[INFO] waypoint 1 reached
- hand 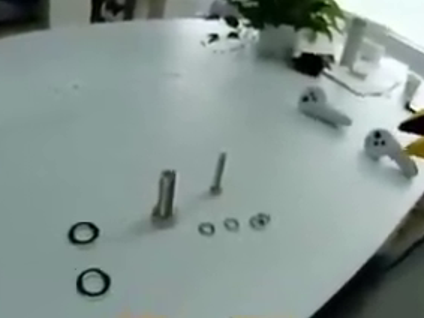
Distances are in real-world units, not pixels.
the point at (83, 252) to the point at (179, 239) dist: 11.0 cm
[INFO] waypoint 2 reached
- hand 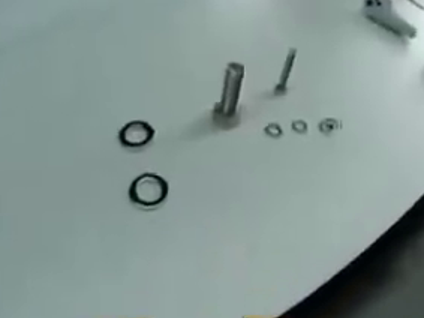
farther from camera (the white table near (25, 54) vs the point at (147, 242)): the white table near (25, 54)
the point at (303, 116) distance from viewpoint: 36.2 cm
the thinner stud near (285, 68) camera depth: 35.5 cm
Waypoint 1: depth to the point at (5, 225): 31.7 cm
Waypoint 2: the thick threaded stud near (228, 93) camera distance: 32.4 cm
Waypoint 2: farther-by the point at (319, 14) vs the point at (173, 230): 27.4 cm
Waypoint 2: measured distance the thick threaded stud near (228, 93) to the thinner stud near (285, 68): 8.5 cm
